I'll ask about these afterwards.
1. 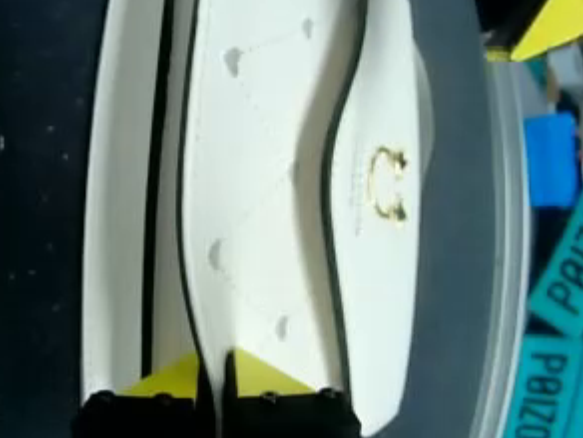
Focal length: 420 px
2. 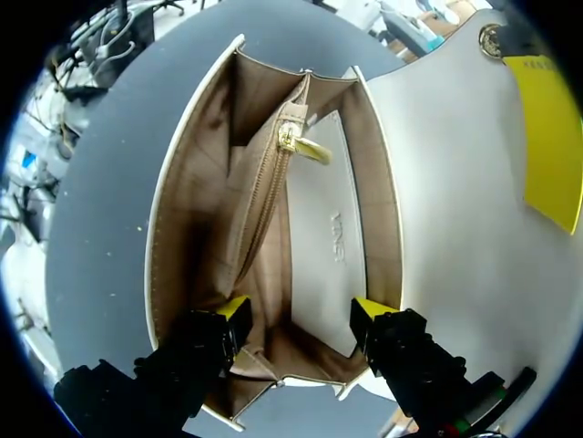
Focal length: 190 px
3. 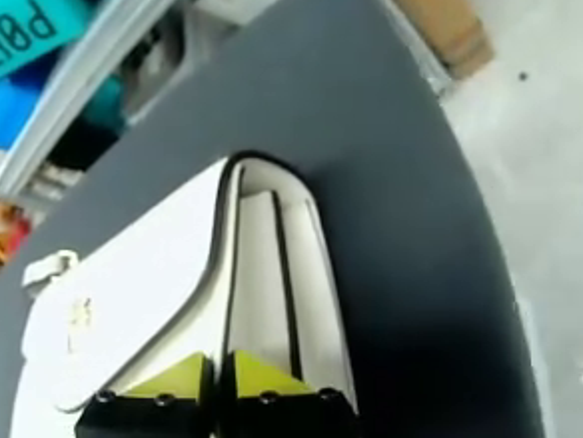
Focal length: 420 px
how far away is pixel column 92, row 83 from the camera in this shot About 71.4 cm.
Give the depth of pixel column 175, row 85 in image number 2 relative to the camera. About 13.9 cm.
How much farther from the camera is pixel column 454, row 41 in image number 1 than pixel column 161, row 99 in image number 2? 27.2 cm.
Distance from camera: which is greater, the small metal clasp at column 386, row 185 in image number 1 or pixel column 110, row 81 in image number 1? The small metal clasp at column 386, row 185 in image number 1.
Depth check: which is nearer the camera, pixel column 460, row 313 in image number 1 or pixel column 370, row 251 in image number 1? Pixel column 370, row 251 in image number 1.
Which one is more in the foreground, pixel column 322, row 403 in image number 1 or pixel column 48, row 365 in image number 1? Pixel column 322, row 403 in image number 1.
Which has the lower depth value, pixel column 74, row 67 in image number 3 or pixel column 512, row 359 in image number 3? Pixel column 512, row 359 in image number 3.
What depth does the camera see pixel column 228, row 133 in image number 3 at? About 23.9 cm.
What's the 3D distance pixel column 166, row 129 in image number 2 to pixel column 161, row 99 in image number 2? About 4.5 cm.
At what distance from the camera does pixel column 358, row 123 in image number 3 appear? About 17.9 cm.
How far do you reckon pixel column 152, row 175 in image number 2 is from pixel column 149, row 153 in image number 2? About 2.4 cm.
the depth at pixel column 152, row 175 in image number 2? About 13.4 cm.
